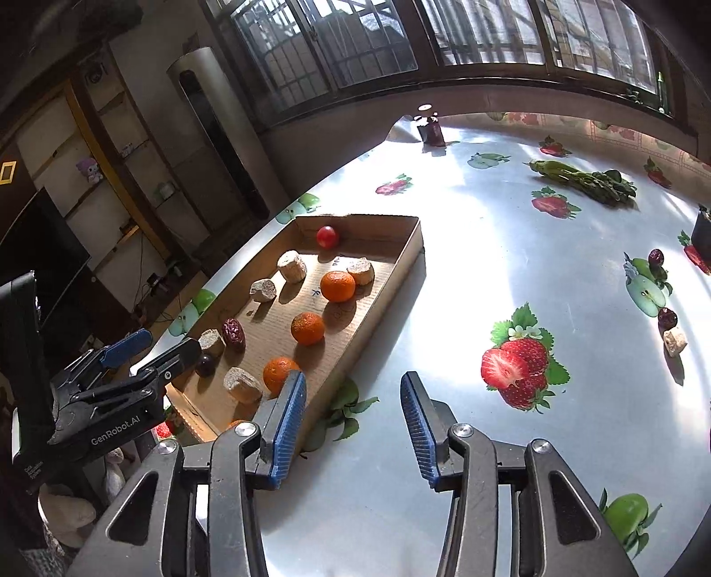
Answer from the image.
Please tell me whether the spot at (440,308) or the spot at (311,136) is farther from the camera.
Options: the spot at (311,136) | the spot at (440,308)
the spot at (311,136)
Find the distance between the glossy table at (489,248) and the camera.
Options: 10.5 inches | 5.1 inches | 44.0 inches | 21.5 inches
10.5 inches
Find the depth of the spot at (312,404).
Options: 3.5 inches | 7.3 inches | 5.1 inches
7.3 inches
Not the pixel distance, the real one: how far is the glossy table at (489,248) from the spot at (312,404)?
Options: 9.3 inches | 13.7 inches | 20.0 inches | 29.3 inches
9.3 inches
